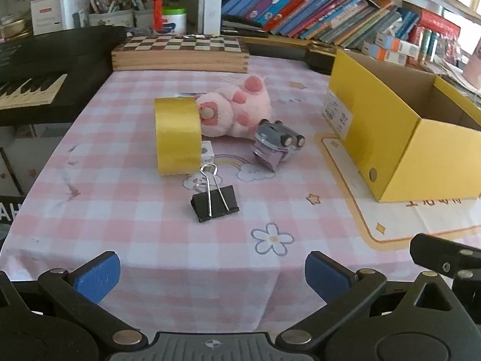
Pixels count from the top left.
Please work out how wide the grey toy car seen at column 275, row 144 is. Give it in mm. About 49 mm.
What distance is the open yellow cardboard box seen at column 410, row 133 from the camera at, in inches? I'd say 9.4 in.
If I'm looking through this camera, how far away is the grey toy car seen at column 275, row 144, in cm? 30.6 cm or so.
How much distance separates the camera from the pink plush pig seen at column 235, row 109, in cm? Approximately 34.2 cm.
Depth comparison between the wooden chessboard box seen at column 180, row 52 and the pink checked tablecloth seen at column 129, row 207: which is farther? The wooden chessboard box, it's more distant.
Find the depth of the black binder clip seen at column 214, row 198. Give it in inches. Estimated at 10.9 in.
